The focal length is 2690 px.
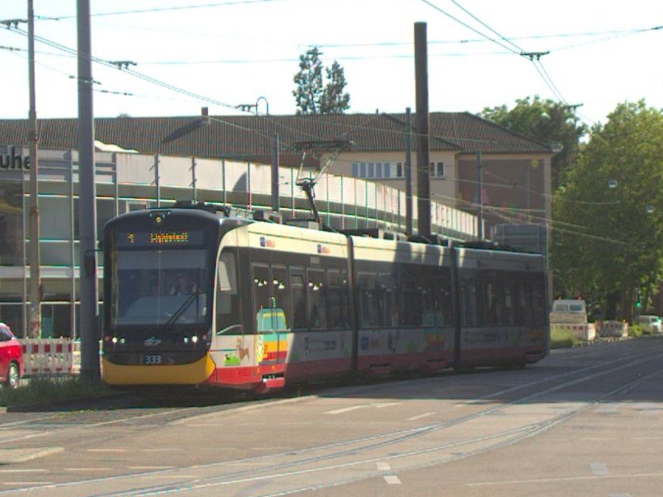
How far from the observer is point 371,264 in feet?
193

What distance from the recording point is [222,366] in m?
46.2

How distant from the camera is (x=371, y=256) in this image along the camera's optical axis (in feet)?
193

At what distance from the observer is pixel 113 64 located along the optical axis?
5295 centimetres

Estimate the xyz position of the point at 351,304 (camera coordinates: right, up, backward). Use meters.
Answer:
(0.41, -1.15, -55.37)

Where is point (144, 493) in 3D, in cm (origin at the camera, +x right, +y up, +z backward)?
(-155, -203, -2238)

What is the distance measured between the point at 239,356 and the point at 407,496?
996 inches

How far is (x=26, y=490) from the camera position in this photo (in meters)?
22.8

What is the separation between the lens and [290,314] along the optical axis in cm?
4920

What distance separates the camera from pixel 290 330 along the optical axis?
49.0 meters

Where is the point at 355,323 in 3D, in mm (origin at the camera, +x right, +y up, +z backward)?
(499, -1552, -55680)

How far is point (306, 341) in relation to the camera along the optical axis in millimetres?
50662

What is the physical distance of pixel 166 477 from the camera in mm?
24698

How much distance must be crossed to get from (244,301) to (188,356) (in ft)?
4.90
